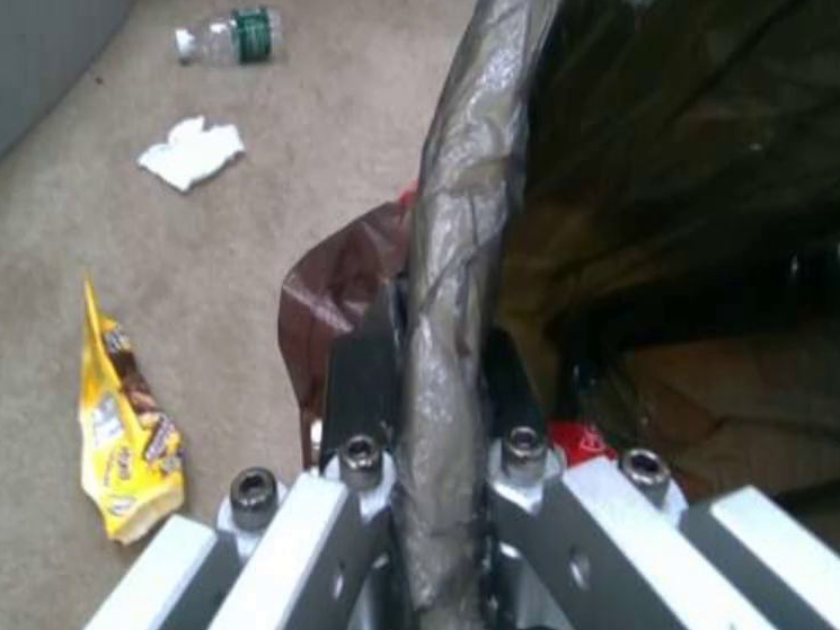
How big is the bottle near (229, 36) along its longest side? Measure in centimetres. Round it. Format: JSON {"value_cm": 17}
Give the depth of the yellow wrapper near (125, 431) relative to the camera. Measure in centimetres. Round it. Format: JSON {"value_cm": 46}
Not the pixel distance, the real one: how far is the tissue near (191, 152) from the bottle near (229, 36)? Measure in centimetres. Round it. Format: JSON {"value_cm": 24}
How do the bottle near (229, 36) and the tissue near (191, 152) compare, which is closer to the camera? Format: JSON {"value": "tissue"}
